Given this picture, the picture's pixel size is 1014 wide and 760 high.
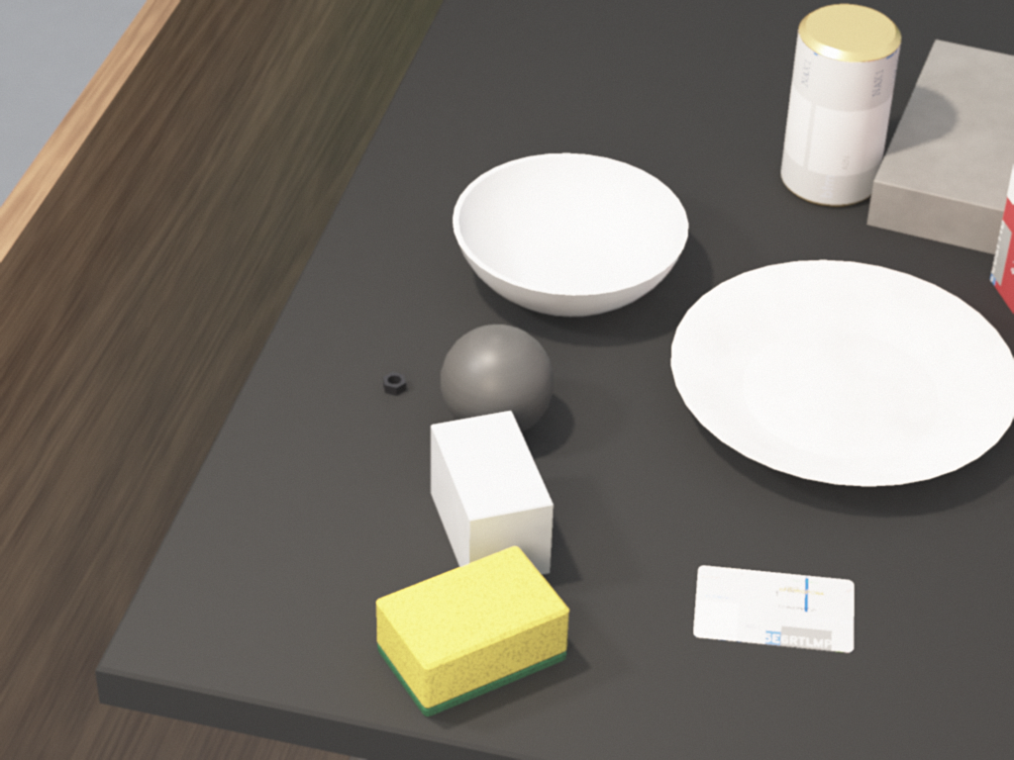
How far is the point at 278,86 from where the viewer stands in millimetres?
1691

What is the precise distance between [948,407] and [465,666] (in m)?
0.372

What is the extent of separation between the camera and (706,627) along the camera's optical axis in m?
1.253

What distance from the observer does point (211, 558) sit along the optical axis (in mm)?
1286

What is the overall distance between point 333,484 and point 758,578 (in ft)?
0.822

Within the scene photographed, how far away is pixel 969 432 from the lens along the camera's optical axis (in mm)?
1358

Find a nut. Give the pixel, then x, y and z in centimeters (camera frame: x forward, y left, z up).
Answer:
[394,383], at (140.2, 6.8, -0.2)

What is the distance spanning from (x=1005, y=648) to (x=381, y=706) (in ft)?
1.112

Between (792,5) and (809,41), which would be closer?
(809,41)

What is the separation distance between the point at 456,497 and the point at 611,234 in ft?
1.013

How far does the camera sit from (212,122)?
5.100 feet

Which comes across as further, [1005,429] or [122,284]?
[122,284]

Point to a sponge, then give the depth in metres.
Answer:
[471, 630], 1.195 metres

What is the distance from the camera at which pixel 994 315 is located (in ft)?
4.812

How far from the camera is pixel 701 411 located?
135.6 cm

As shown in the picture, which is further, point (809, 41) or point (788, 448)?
point (809, 41)

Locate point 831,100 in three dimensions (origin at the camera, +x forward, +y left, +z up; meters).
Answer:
(1.493, -0.210, 0.181)

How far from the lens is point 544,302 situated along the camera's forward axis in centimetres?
141.0

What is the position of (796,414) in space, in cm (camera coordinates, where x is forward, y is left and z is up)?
(138.4, -17.4, -2.1)
